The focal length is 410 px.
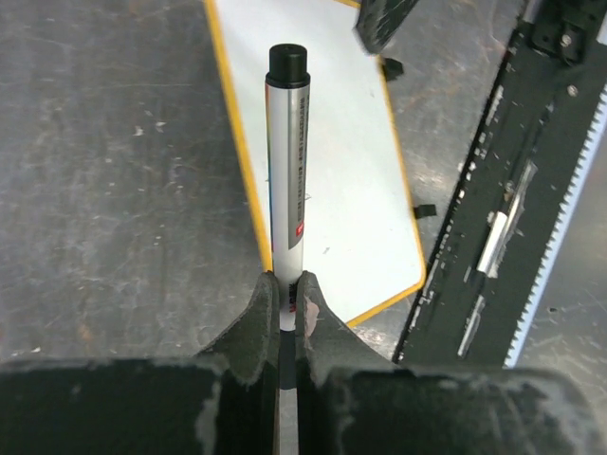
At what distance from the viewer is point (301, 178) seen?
0.367ft

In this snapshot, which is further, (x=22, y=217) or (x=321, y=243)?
(x=22, y=217)

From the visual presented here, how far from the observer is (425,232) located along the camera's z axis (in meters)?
0.460

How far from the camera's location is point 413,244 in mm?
429

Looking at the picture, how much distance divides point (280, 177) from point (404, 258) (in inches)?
12.80

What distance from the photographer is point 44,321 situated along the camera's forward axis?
44.4 cm

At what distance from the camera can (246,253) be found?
0.452 metres

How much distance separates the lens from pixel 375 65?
423mm

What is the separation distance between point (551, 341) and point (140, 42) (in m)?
0.566

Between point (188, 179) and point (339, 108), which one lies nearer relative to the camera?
point (339, 108)

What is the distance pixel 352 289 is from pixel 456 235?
17.8 cm

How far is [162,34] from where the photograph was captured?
0.444 meters

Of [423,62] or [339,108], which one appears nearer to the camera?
[339,108]

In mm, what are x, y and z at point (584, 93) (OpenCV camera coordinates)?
(315, -150, 463)

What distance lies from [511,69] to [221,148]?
33.6cm

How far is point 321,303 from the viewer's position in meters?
0.110

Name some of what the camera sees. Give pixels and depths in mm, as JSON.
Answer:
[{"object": "silver marker", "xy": [287, 161], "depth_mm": 106}]

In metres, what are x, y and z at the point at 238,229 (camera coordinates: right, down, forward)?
(-0.072, 0.003, 0.452)
